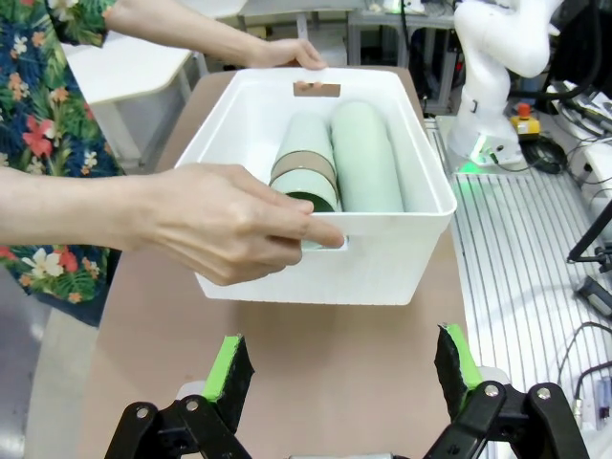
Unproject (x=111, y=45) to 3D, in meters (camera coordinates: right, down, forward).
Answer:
(-0.943, -0.917, 1.309)

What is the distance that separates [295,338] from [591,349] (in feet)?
2.063

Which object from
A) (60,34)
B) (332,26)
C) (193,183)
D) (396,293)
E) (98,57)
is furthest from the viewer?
(332,26)

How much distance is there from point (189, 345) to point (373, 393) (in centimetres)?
28.0

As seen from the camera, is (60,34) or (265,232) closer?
(265,232)

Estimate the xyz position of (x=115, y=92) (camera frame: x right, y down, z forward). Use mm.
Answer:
(-663, -495, 1002)

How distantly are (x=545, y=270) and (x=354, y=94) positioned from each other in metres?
0.576

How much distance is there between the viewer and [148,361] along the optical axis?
0.480m

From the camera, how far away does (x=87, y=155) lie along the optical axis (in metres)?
0.563

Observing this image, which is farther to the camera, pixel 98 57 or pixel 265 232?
pixel 98 57

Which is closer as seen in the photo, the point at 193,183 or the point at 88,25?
the point at 193,183

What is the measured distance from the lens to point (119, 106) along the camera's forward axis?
174.2cm

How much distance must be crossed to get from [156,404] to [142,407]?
0.444 m

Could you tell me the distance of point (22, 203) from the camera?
209 millimetres

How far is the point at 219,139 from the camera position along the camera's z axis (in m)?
0.427

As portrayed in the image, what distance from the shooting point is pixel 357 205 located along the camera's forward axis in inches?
14.34

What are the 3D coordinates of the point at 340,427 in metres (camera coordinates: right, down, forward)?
(0.045, 0.256, 0.413)

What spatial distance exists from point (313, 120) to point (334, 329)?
1.015 ft

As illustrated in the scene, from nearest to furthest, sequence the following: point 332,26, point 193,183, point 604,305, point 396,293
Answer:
point 193,183, point 396,293, point 604,305, point 332,26

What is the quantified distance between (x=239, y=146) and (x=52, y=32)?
1.287ft

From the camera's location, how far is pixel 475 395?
83 mm

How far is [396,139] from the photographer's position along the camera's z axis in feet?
1.466

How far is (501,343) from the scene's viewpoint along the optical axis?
584 millimetres
